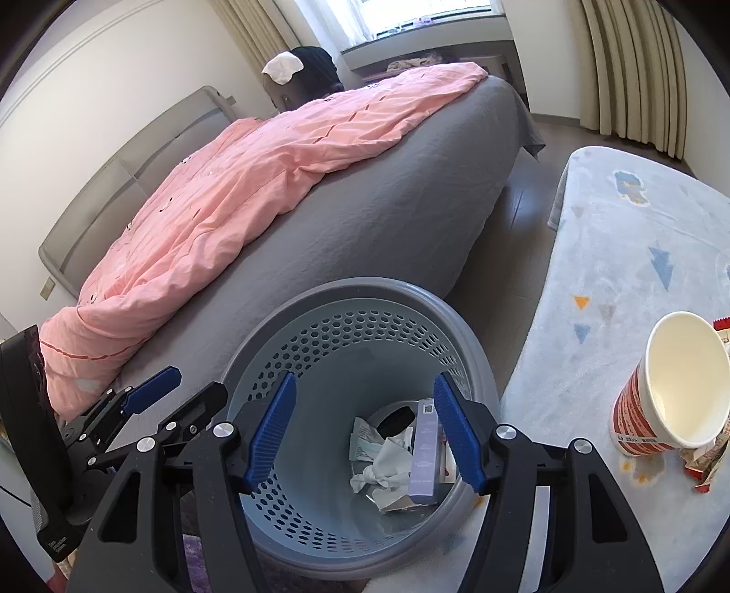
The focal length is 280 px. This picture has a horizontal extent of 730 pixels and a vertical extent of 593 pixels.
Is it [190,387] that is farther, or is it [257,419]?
[190,387]

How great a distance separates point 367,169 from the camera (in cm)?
40.6

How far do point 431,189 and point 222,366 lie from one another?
0.41 metres

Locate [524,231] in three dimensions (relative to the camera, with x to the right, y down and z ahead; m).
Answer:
(0.558, -0.263, 0.848)

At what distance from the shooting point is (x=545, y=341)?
0.589 ft

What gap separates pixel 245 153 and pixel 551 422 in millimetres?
1009

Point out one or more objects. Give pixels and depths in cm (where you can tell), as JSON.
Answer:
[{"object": "lavender box", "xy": [424, 449], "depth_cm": 32.3}, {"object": "waste bin", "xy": [356, 301], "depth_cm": 28.2}, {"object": "paper cup", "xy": [671, 388]}]

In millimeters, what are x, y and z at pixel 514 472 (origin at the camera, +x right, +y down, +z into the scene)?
(39, 44, 56)

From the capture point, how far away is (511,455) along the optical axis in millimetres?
63

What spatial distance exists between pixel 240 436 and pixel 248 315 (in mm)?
256

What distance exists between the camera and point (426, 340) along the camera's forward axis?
0.27 meters

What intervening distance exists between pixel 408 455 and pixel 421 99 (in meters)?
0.66

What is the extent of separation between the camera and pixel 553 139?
107.8cm

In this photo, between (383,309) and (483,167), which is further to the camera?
(483,167)

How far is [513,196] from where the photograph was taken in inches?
37.75

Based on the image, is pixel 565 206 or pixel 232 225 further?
pixel 232 225

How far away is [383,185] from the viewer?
0.39 metres

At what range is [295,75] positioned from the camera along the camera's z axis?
1.27 metres
